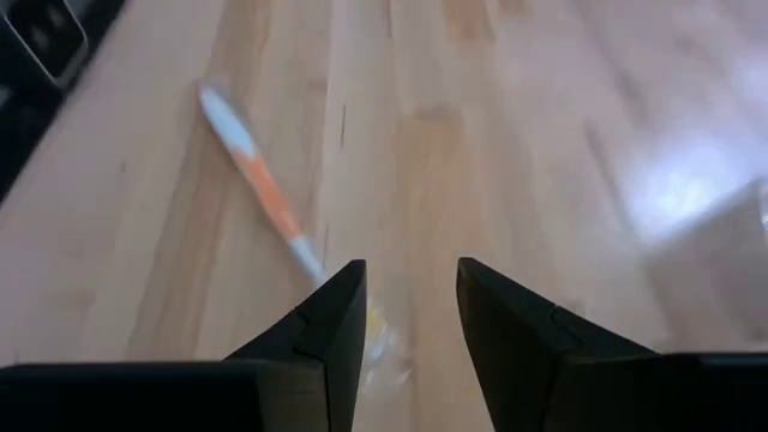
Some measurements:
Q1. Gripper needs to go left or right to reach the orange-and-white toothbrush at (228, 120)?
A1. left

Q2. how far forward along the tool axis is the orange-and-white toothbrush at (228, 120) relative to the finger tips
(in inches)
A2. 4.9

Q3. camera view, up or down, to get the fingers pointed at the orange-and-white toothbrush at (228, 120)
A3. up

